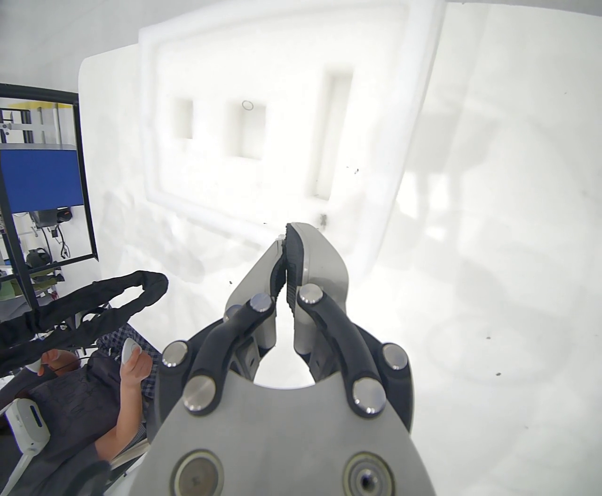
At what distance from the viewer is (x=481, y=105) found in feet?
0.466

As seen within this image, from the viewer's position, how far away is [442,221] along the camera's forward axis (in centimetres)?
17.3

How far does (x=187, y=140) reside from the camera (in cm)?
24.9

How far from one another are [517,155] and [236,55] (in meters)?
0.231

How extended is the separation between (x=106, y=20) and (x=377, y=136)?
6.983ft

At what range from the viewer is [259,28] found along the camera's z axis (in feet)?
0.548

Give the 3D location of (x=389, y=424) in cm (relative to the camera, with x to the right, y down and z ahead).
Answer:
(2.4, 4.6, 5.2)

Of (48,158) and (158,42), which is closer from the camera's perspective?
(158,42)

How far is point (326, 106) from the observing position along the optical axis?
0.166 m

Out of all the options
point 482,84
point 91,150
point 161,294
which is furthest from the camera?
point 91,150

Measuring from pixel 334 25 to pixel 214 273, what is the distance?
1.020 ft

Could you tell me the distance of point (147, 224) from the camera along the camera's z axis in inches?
15.63

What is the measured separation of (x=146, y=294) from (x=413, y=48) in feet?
1.260

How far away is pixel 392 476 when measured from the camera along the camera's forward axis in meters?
0.043

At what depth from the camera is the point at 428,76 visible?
0.496ft

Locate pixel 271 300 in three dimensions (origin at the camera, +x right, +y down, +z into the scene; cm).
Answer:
(-0.8, 2.3, 8.3)

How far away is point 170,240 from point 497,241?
42.0cm

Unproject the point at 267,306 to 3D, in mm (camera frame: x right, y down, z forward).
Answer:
(-9, 24, 81)

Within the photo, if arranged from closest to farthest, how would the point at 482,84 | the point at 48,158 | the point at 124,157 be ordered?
the point at 482,84, the point at 124,157, the point at 48,158

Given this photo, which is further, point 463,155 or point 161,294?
point 161,294

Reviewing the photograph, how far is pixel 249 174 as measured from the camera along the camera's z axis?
8.55 inches

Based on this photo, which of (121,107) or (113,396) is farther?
(113,396)

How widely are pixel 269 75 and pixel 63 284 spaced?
4777 mm
